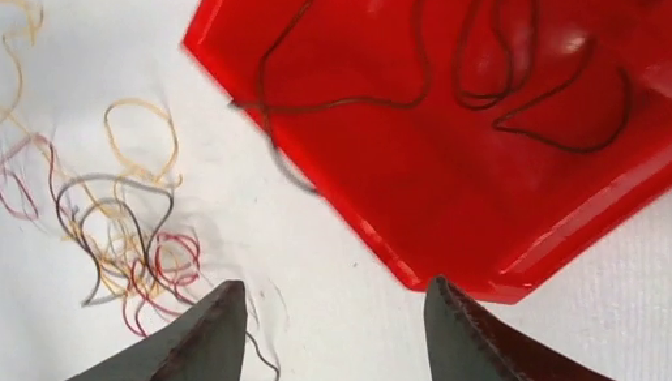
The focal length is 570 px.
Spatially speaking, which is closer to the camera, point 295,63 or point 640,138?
point 640,138

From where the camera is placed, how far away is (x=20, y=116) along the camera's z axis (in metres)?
0.477

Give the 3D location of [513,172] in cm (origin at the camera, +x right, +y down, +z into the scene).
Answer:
(8.3, -0.8, 26.5)

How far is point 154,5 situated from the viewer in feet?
1.162

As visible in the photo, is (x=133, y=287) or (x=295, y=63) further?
(x=133, y=287)

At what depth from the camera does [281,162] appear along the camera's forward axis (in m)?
0.340

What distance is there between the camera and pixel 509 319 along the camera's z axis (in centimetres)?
29.3

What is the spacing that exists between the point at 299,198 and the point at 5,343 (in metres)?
0.525

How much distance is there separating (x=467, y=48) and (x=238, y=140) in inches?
6.20

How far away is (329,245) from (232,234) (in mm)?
78

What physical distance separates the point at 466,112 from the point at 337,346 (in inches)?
7.14

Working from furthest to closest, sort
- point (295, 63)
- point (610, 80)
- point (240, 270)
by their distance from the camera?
point (240, 270) > point (295, 63) > point (610, 80)

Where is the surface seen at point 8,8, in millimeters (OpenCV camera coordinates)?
(-251, -139, 436)

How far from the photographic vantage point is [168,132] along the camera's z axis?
1.260ft

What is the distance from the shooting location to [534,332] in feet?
0.944

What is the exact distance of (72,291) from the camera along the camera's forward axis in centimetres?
52.9

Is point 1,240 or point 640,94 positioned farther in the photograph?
point 1,240

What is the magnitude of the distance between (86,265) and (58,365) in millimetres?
184

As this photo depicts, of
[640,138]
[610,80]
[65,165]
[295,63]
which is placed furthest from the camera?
[65,165]

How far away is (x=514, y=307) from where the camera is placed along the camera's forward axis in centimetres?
28.9

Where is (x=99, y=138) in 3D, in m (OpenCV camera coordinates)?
(-0.179, -0.039, 0.428)

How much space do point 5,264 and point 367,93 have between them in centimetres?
49.8

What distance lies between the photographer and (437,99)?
0.272 m
